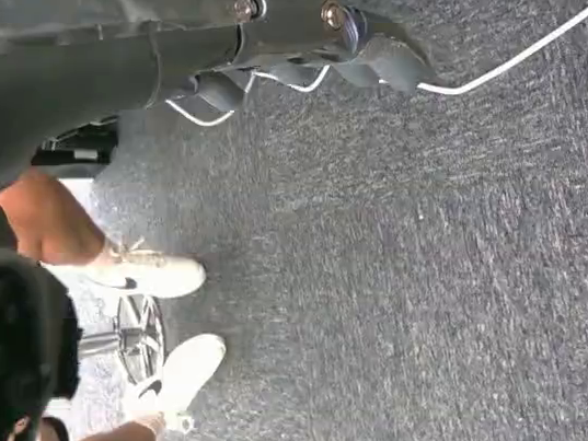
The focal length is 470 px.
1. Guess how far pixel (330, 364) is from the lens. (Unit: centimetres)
78.5 cm
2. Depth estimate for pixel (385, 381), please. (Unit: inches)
28.1 in
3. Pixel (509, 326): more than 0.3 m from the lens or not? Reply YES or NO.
YES
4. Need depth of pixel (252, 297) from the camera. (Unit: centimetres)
91.0 cm
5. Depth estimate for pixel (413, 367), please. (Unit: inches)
26.8 in
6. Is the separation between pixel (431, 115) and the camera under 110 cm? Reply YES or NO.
YES
